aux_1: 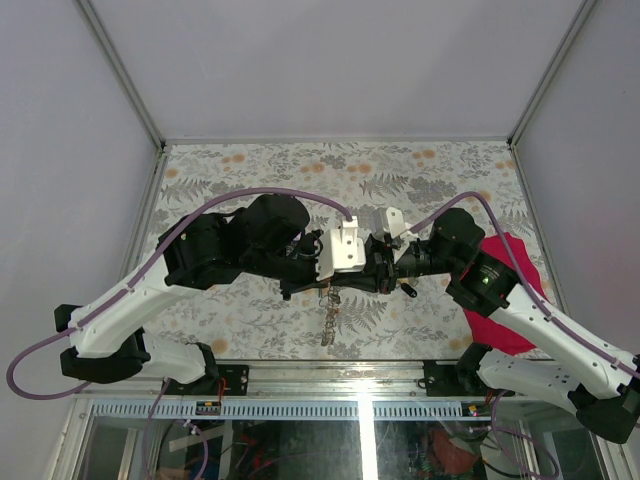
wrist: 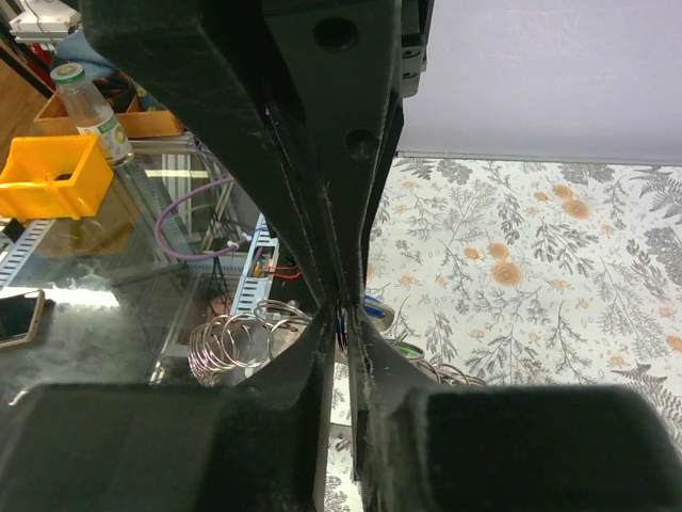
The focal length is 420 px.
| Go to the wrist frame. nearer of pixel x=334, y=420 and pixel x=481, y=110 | pixel x=334, y=420 |
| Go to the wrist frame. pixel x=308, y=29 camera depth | 0.070 m |
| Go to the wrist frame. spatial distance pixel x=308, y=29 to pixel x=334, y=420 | 0.073 m |
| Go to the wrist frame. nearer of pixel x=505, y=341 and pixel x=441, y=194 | pixel x=505, y=341 |
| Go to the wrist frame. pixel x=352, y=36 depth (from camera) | 0.072 m |
